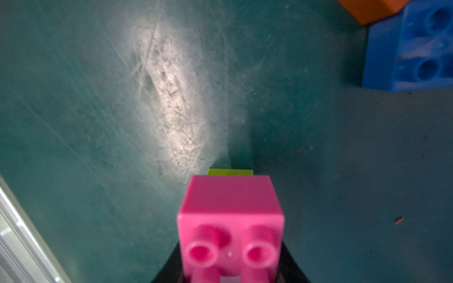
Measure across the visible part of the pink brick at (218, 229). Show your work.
Physical size ~ 4.1 cm
Edge pixels: (178, 229), (283, 229)
Size in pixels = 283 - 178 = 105 px
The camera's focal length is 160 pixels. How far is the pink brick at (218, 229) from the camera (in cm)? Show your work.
Distance from the camera = focal length * physical size / size in pixels = 160 * 4.1 / 105 = 6.2 cm
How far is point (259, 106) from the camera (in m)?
0.095
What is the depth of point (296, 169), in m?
0.106
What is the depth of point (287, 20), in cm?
8.0
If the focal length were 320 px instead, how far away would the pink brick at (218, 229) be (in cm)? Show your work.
Distance from the camera = focal length * physical size / size in pixels = 320 * 4.1 / 105 = 12.5 cm
